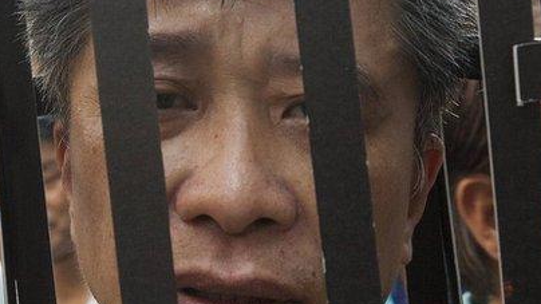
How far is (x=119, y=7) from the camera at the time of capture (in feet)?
3.99

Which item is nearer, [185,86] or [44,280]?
[185,86]

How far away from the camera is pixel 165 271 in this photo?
3.91 ft

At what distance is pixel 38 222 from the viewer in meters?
1.58

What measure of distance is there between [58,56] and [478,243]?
1133 millimetres

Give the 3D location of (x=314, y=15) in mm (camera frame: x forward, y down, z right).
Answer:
(1215, -129, 41)

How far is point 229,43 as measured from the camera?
4.20ft

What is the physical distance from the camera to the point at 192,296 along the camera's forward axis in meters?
1.28

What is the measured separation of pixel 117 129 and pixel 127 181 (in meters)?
0.05

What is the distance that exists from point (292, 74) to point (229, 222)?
16 cm

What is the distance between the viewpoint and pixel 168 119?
4.29 ft

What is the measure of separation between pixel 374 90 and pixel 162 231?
0.30 m

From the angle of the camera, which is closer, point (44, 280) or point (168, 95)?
point (168, 95)

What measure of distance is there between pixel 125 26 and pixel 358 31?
27 centimetres

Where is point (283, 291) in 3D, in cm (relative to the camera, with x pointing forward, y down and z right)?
(126, 14, 1)

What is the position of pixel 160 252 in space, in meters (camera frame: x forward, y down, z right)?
(1.19, 0.09, -0.10)

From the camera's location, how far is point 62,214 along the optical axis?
3594 mm

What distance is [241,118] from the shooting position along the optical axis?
126 cm

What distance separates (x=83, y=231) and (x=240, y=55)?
0.91ft

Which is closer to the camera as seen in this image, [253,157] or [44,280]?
[253,157]

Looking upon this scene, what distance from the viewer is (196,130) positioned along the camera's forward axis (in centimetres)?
128
